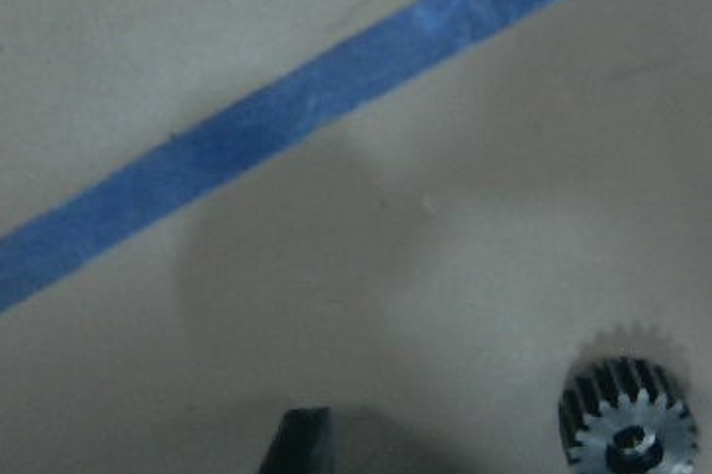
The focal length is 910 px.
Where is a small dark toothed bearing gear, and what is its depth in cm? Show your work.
Position in the image: (628, 429)
Endpoints: (567, 454), (684, 405)
Apparent size = √((684 − 567)² + (454 − 405)²) = 127 px
Actual size ≈ 2.0 cm
Distance = focal length × actual size / apparent size = 910 × 2.0 / 127 = 14.3 cm
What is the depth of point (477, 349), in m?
0.151
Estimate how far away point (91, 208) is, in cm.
13.9
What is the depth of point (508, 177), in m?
0.143
